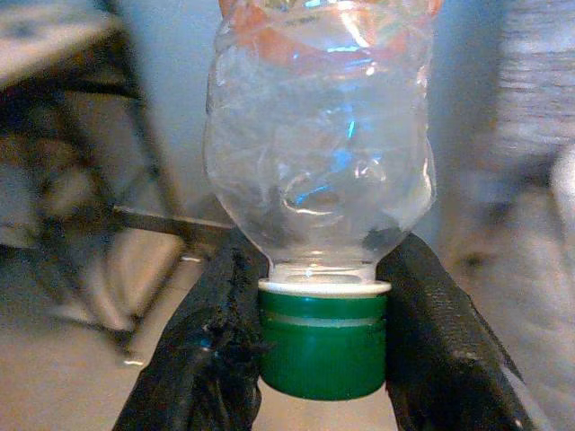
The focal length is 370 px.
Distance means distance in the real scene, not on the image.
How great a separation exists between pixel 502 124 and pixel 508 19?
0.410ft

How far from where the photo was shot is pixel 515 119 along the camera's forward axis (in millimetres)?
464

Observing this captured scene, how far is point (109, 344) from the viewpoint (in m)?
0.916

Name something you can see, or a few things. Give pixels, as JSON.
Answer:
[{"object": "clear plastic bottle", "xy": [319, 171]}]

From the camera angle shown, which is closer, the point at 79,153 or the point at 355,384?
the point at 355,384

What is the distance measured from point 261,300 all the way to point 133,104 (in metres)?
0.875

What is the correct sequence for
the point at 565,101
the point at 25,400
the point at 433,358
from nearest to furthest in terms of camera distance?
the point at 433,358, the point at 565,101, the point at 25,400

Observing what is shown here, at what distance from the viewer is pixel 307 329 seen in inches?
2.57

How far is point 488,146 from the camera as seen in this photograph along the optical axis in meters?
0.528

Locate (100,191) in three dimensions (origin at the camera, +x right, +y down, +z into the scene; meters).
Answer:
(-0.481, -0.055, 0.937)

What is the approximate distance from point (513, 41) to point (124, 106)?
79.5 cm

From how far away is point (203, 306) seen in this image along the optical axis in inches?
2.50

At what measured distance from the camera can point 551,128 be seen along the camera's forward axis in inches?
17.78

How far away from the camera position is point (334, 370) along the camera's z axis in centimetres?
6.5

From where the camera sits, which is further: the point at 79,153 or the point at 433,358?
the point at 79,153

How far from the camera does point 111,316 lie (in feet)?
2.945

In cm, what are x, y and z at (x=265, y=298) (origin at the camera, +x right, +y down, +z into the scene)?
(-0.4, 1.6, 7.0)

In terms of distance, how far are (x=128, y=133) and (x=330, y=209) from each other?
37.64 inches
